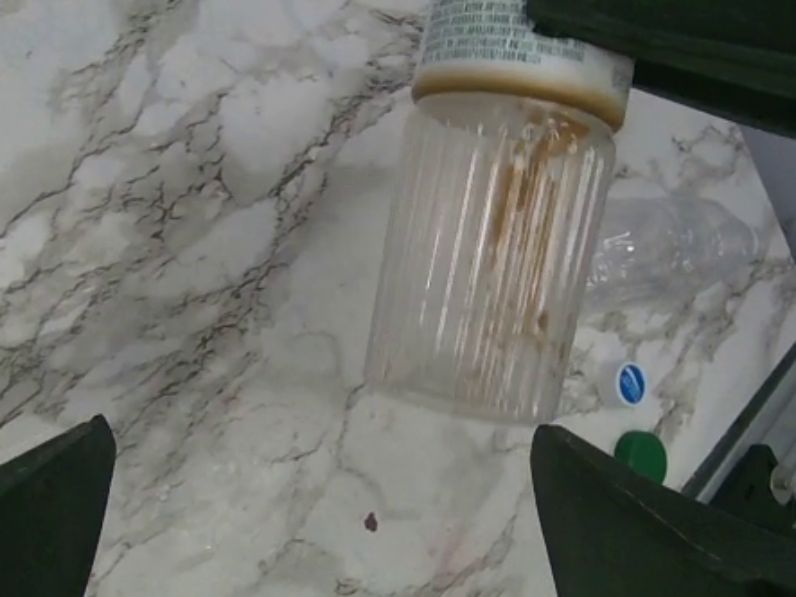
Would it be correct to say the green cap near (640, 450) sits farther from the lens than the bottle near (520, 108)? yes
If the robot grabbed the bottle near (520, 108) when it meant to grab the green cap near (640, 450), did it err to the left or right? left
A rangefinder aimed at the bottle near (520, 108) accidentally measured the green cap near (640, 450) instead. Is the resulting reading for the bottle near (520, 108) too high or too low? too high
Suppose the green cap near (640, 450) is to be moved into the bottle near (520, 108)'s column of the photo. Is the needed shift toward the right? no
